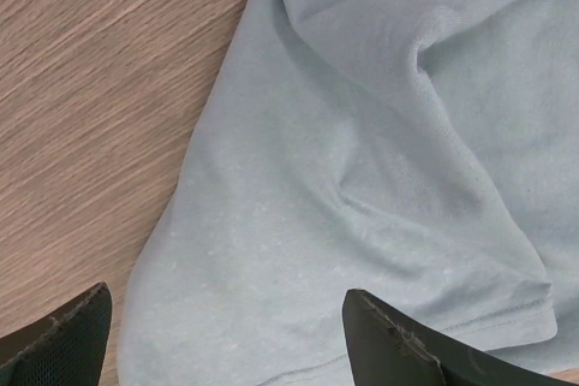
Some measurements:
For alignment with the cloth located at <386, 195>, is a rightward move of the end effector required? yes
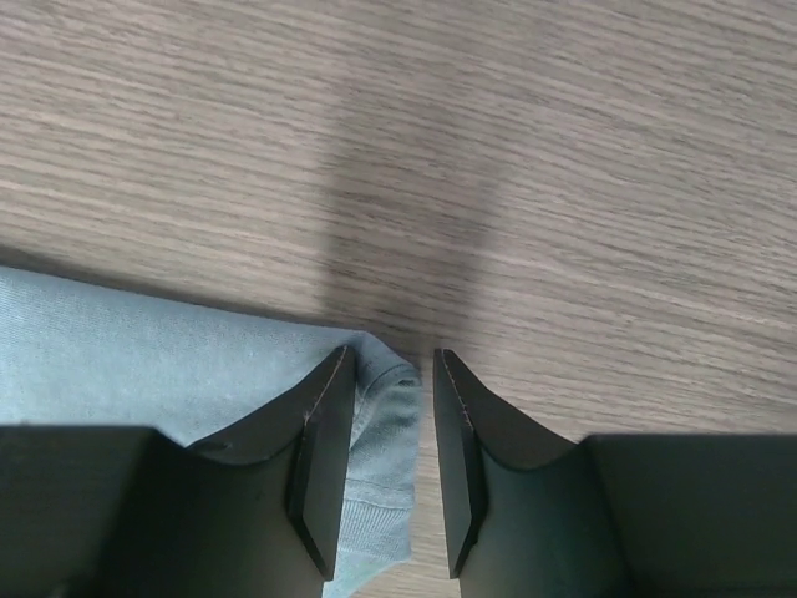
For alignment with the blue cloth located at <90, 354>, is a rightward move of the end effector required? no
